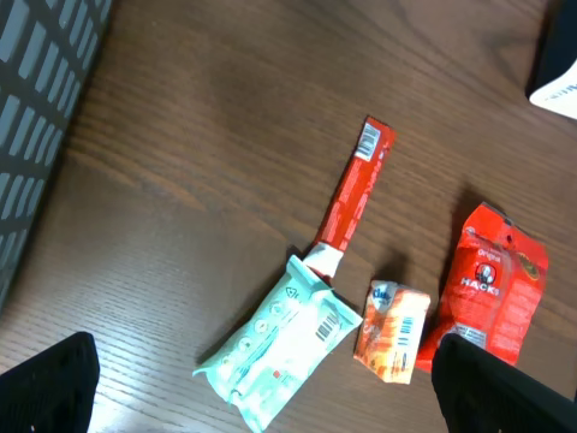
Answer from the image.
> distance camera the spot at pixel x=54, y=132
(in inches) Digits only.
9.7
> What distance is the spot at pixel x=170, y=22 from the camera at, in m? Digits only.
0.325
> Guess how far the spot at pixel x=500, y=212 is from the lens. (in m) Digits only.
0.396
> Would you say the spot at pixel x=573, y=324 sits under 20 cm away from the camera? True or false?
False.
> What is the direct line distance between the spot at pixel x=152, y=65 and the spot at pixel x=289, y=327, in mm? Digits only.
247
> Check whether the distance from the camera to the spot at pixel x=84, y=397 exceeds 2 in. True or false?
True.
